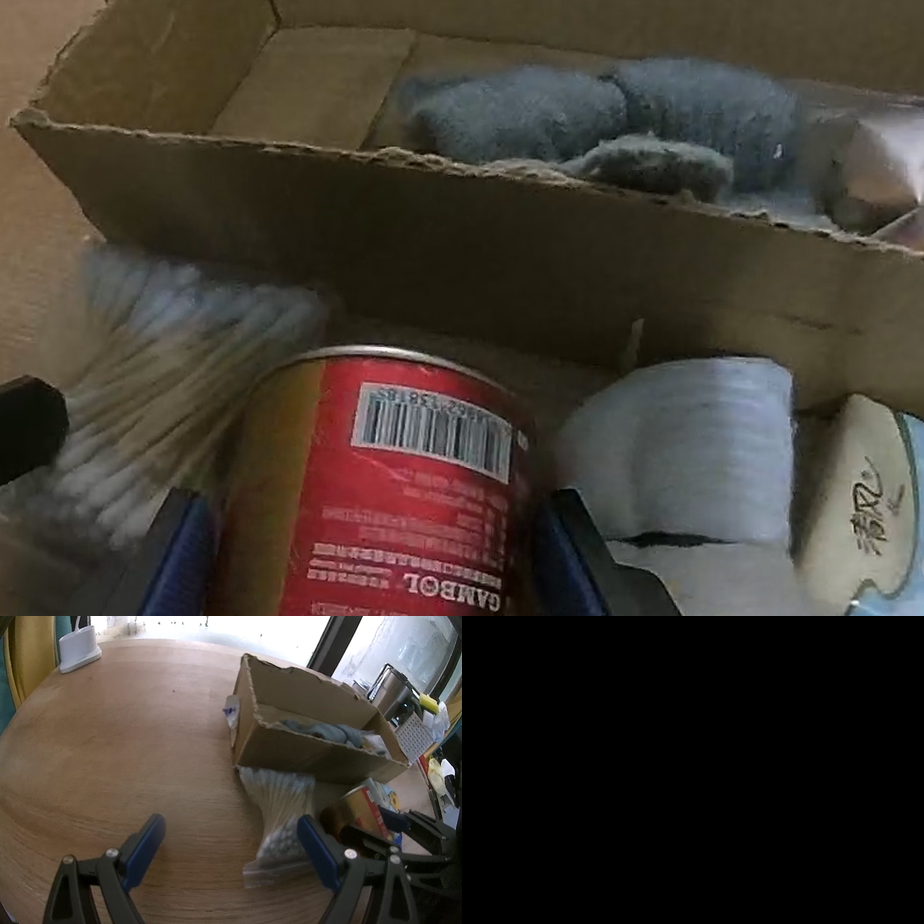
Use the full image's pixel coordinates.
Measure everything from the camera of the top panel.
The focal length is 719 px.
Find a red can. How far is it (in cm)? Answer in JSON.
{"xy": [392, 542], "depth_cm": 9.6}
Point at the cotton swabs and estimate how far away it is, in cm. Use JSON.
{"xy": [159, 391], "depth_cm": 15.0}
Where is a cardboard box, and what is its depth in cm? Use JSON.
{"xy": [614, 275], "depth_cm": 12.1}
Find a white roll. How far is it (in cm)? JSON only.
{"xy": [684, 461], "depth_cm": 11.5}
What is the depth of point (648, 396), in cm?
12.4
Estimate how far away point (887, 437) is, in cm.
11.4
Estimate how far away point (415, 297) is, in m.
0.156
